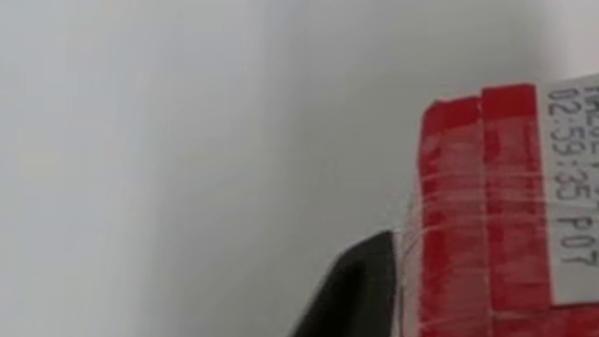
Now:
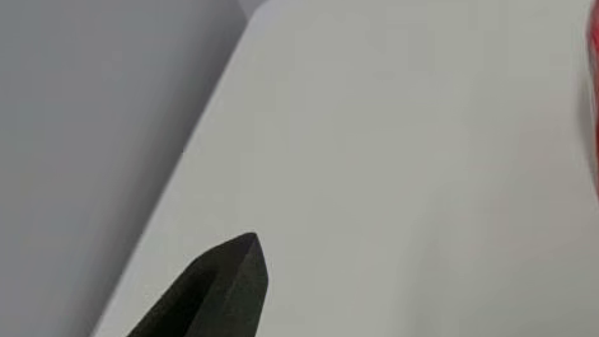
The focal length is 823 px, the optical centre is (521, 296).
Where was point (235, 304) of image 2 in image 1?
on the gripper
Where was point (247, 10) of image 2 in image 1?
out of view
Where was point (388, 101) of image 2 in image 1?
out of view
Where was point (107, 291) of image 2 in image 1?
out of view
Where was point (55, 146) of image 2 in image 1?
out of view
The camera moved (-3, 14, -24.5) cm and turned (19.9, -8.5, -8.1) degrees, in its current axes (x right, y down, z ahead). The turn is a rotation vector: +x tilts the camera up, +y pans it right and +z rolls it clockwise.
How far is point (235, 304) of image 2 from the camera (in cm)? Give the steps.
Same point in image 1: it moves with the camera, so can't triangulate
Estimated depth ≈ 10.9 cm
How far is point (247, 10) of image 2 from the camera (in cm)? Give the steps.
Same point in image 1: out of view, so can't triangulate
Estimated depth ≈ 61.1 cm
